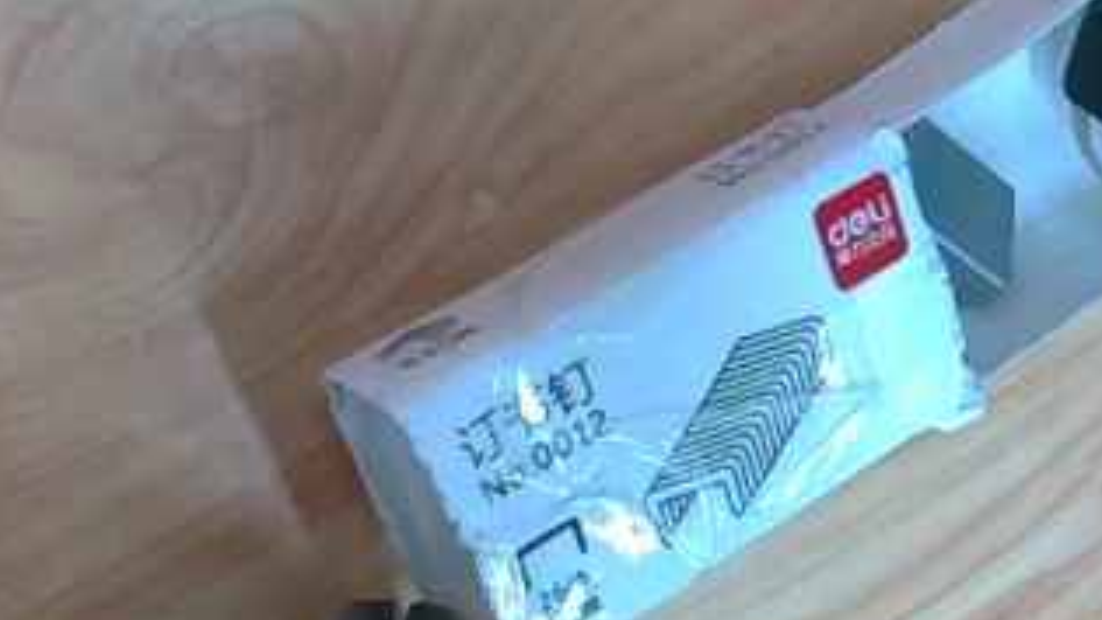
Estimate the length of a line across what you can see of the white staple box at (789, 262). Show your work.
Actual size ≈ 3.2 cm
Opposite edges: (724, 151), (897, 448)
Size in the image = sqrt((897 - 724)^2 + (448 - 151)^2) = 344 px
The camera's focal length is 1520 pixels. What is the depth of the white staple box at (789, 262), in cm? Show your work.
Distance = focal length * actual size / size in the image = 1520 * 3.2 / 344 = 14.1 cm
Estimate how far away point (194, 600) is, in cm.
14.5
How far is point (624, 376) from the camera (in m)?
0.129
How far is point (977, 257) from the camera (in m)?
0.145
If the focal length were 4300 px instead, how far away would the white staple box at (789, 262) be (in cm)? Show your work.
Distance = focal length * actual size / size in the image = 4300 * 3.2 / 344 = 40.0 cm
